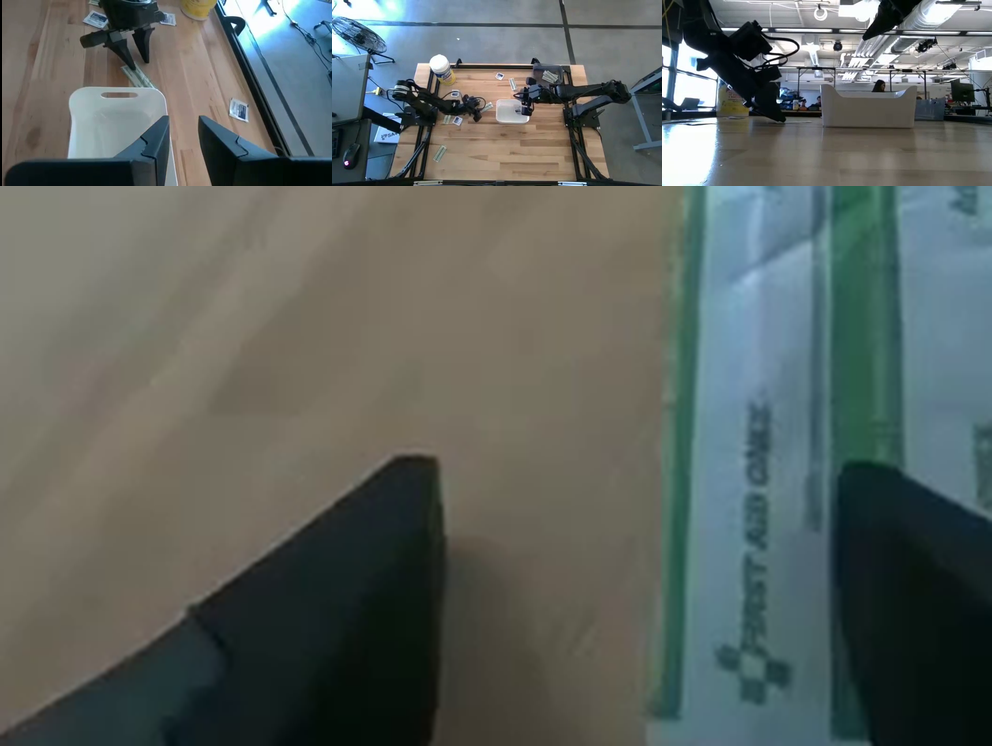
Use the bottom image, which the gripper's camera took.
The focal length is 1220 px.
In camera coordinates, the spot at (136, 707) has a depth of 6.5 cm.
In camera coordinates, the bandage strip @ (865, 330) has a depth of 11.4 cm.
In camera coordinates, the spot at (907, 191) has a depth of 11.9 cm.
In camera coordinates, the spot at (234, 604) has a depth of 7.7 cm.
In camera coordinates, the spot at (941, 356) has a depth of 11.3 cm.
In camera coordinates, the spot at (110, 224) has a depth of 11.9 cm.
